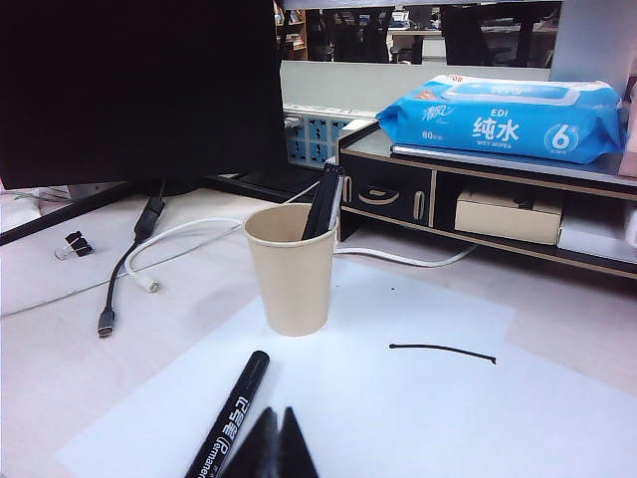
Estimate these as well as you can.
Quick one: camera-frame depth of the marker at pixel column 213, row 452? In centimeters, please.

26 centimeters

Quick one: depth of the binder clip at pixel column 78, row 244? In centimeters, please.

51 centimeters

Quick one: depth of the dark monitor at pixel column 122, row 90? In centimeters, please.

54 centimeters

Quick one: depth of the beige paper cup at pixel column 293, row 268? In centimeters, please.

34 centimeters

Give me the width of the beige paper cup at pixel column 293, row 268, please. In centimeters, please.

6 centimeters

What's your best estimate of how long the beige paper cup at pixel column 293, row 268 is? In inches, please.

4 inches

